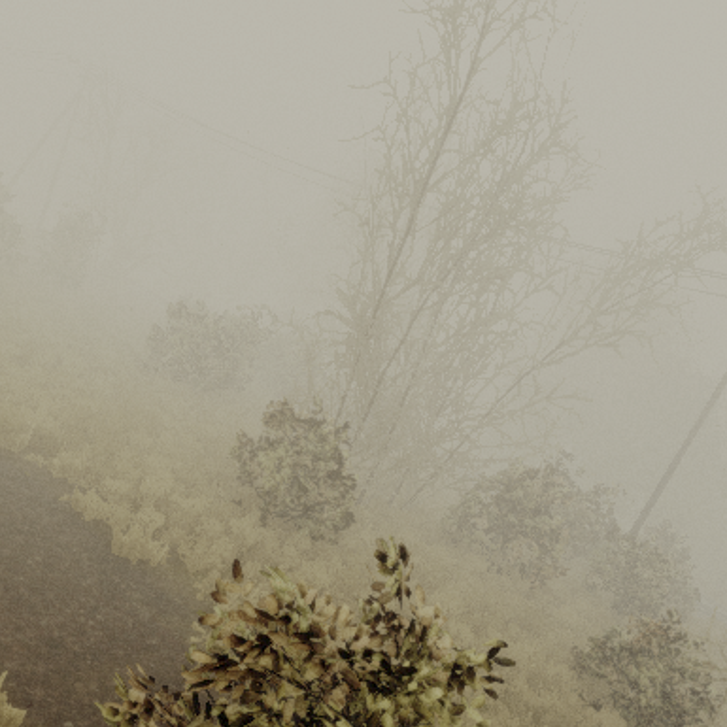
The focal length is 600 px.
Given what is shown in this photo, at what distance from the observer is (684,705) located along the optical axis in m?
9.48

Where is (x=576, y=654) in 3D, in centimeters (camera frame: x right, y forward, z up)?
(397, 1061, -543)

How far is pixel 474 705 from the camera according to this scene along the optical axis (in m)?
3.65

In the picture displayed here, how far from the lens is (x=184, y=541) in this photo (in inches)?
361

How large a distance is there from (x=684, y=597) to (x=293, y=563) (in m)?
19.0

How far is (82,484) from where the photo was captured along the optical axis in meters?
9.62

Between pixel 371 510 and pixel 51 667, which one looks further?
pixel 371 510

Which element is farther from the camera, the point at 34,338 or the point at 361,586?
the point at 34,338

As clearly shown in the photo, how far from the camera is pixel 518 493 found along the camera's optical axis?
15.7 metres

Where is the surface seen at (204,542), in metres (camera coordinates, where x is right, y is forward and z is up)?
(-2.31, 8.42, -2.63)

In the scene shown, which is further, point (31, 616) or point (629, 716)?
point (629, 716)

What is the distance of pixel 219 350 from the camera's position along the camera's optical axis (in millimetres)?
19834

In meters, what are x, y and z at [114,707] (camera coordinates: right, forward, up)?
(-1.56, 3.44, -2.15)

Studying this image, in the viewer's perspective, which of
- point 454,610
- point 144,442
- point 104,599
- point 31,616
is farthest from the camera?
point 144,442

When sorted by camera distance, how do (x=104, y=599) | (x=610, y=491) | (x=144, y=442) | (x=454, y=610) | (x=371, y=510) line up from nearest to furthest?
(x=104, y=599), (x=454, y=610), (x=144, y=442), (x=371, y=510), (x=610, y=491)

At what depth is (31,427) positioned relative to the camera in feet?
34.2

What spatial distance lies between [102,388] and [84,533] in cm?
725

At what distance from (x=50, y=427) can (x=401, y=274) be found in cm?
827
